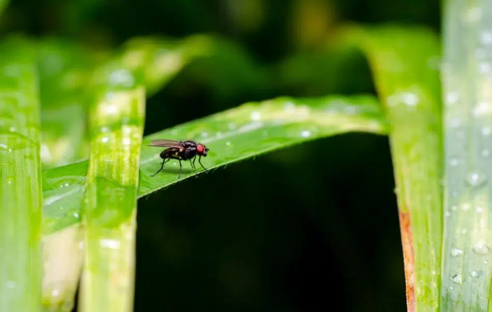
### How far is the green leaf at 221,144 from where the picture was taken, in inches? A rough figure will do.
3 inches

